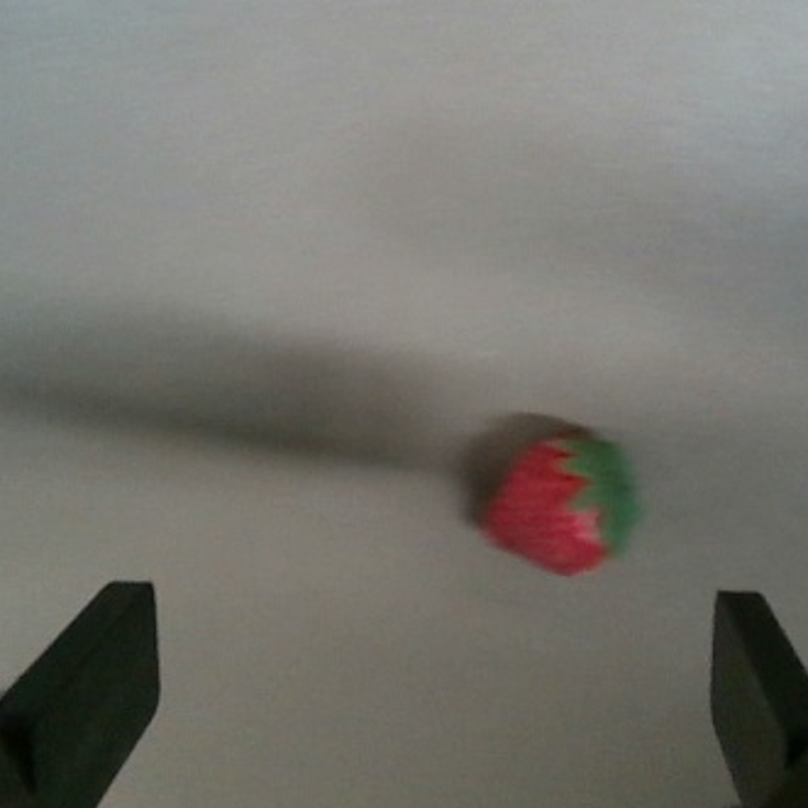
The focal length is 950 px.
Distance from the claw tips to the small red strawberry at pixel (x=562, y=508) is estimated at 5.5 cm.
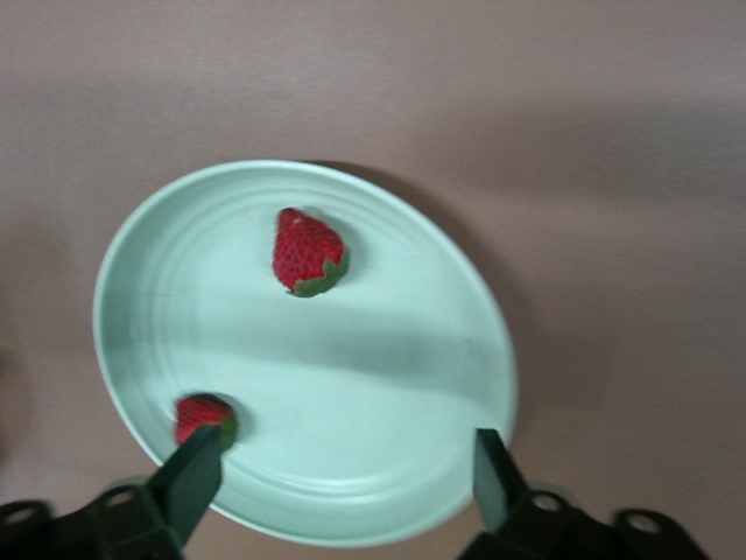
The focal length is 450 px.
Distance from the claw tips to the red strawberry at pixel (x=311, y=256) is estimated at 7.7 cm.
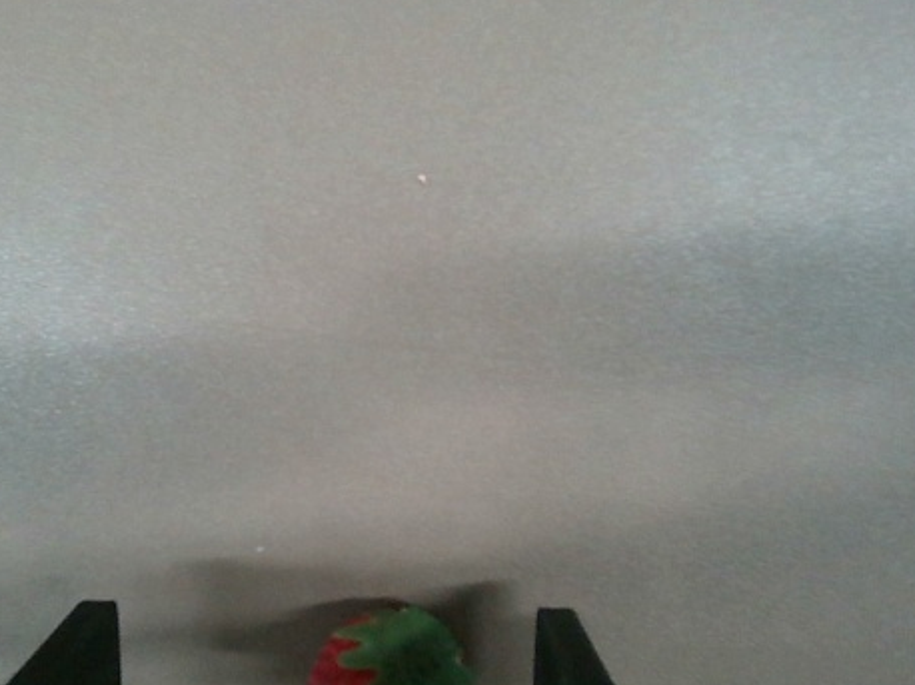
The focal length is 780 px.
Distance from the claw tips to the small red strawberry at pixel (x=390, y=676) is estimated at 1.9 cm.
